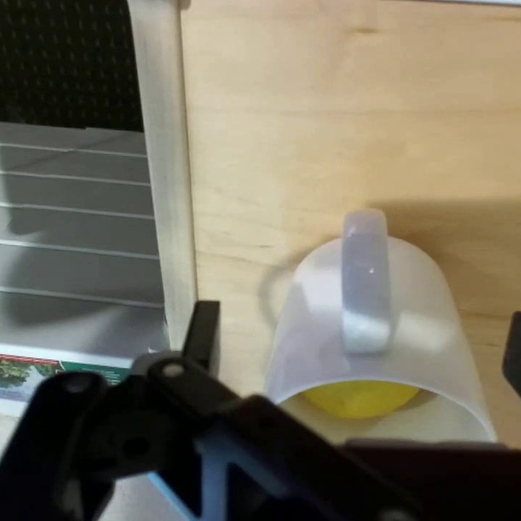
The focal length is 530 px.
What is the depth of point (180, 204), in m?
0.271
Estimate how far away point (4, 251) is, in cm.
64.3
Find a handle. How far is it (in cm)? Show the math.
Pixel: (364, 248)
Edge pixels: (341, 283), (389, 281)
Size in the image = √((389 - 341)² + (283 - 281)²) = 48 px
Physical size ≈ 1.9 cm
Depth = focal length × physical size / size in the image = 530 × 1.9 / 48 = 21.0 cm
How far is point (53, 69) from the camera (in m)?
1.033
